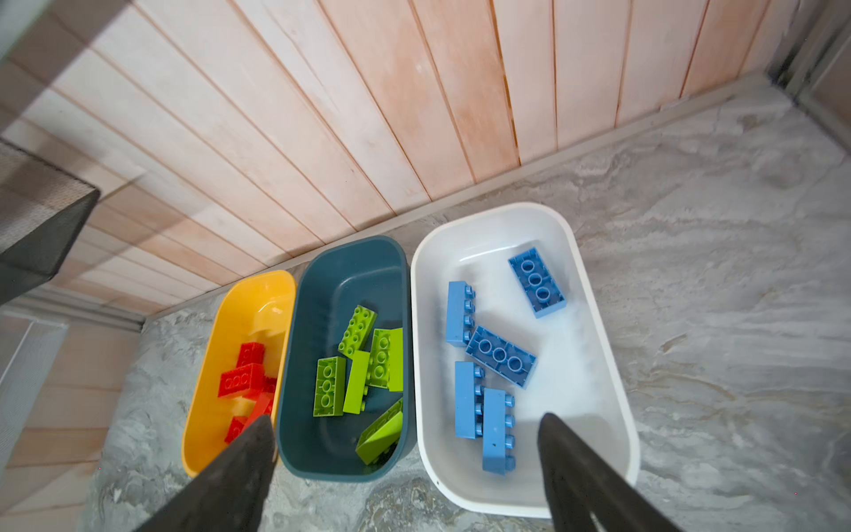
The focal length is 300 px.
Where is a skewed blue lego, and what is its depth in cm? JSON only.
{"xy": [462, 294], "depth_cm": 33.2}
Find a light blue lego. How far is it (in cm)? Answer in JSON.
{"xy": [497, 462], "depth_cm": 25.9}
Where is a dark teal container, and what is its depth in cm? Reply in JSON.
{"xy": [359, 274], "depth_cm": 44.6}
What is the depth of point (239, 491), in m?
0.075
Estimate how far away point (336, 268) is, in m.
0.430
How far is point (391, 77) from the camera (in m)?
0.321
